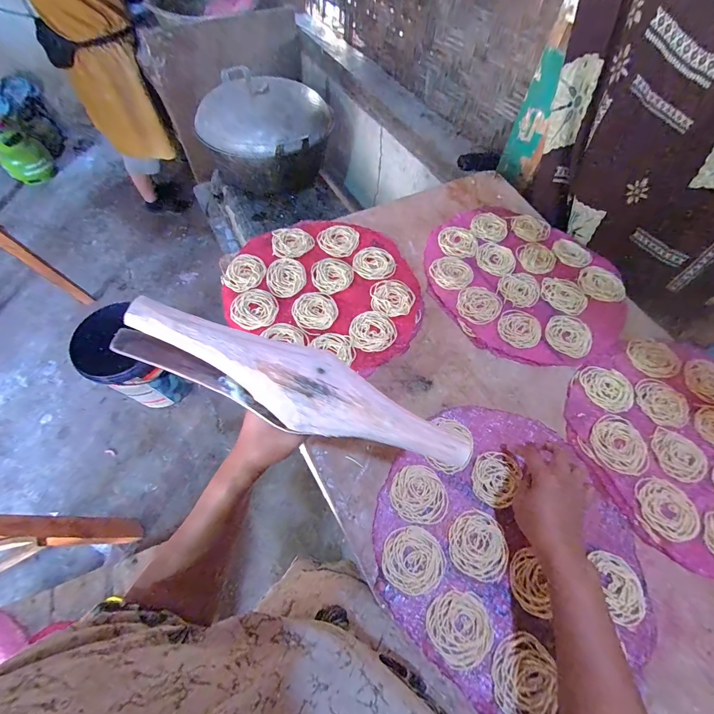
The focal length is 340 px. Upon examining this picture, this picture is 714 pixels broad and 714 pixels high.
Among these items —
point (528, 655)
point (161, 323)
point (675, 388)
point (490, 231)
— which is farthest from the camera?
point (490, 231)

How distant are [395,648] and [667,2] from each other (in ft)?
2.870

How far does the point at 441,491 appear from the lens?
1.545 ft

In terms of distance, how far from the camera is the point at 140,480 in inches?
54.63

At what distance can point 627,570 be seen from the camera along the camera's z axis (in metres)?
0.429

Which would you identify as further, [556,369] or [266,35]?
[266,35]

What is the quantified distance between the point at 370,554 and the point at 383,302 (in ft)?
1.254

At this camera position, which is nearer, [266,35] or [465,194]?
[465,194]

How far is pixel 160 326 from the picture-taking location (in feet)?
0.829

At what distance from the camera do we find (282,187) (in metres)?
1.228

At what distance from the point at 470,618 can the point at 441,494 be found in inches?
5.41

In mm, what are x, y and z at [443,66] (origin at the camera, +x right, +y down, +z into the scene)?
(251, -841, 999)

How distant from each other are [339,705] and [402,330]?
17.92 inches

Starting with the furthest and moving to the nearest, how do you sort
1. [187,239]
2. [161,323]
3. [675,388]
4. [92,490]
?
1. [187,239]
2. [92,490]
3. [675,388]
4. [161,323]

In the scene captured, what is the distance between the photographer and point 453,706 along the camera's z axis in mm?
369

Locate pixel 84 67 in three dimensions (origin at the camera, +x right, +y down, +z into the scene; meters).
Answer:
(-1.176, -1.247, 1.486)

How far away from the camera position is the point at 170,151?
6.827 feet

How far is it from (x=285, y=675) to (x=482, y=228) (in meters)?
0.726

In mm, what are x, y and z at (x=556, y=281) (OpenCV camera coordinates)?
(371, -141, 643)

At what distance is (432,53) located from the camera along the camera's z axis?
40.34 inches

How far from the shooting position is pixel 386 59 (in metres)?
1.193

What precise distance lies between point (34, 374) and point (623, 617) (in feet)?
6.741

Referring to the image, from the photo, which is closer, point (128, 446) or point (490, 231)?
point (490, 231)
